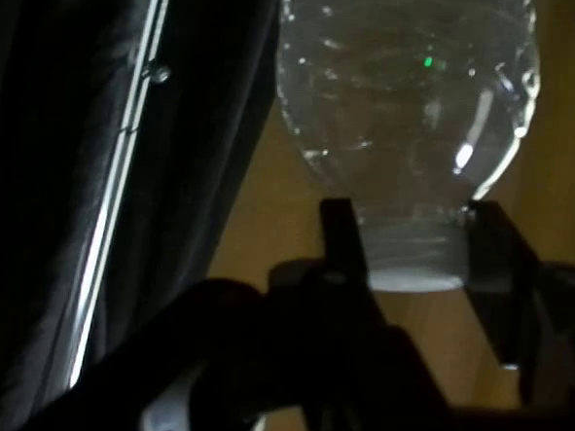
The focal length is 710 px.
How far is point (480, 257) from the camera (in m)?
0.153
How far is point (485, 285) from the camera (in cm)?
15.1
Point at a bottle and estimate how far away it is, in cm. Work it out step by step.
Location: (409, 75)
Edges: (278, 50), (535, 50)
Size in pixels = 535 - 278 = 257 px
True size ≈ 5.8 cm
Distance = focal length × true size / size in pixels = 710 × 5.8 / 257 = 16.0 cm
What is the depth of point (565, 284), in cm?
12.5
